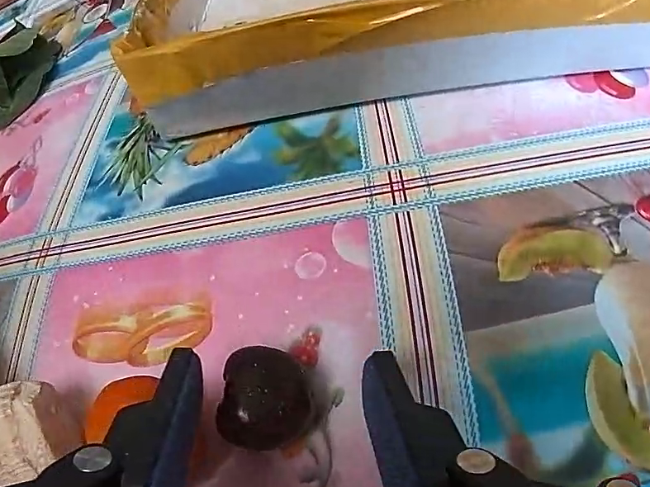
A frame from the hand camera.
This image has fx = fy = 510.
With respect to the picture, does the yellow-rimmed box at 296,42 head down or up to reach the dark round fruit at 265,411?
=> Down
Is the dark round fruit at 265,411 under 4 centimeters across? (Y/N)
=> Y
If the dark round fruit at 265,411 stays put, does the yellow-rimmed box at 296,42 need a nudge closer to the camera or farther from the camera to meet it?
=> Closer
